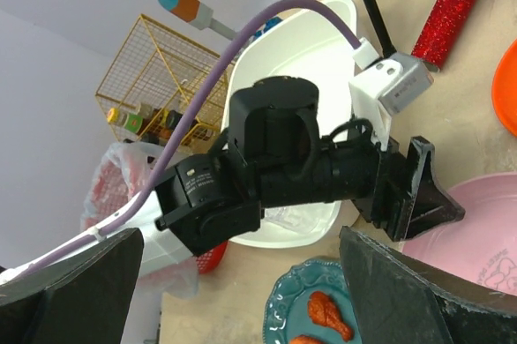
- Which half of the picture (right or left) would you mask so that the part of the pink plate near (475,250) stays visible?
- Left
- One statement says the pink plate near (475,250) is right of the image centre; another says it is left. Which should be rejected, the first or the second?
- The second
